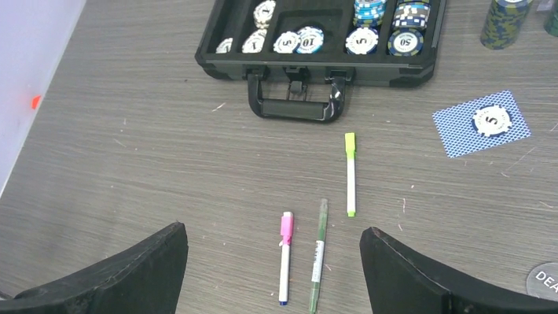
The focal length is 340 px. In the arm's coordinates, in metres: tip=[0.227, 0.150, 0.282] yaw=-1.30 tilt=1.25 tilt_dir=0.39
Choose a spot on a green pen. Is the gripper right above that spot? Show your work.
Green pen: at (324, 201)
Spot straight below the gripper: (358, 286)
Offset right in the picture ≈ -0.033 m
Offset up in the picture ≈ 0.103 m
Picture right, in the arm's axes = (cos(yaw), sin(yaw)) = (cos(-1.30), sin(-1.30)) = (0.267, -0.964)
Picture up, in the arm's axes = (-sin(yaw), cos(yaw)) = (0.964, 0.267)
Move = offset right × picture right + offset up × picture up = -0.033 × (0.267, -0.964) + 0.103 × (0.964, 0.267) = (0.090, 0.059) m
Goal = tip + move = (0.227, 0.150) + (0.090, 0.059) = (0.317, 0.209) m
Length of the move = √(0.090² + 0.059²) = 0.108 m
Lined up (within 0.02 m)? 0.108 ≥ 0.02, so no
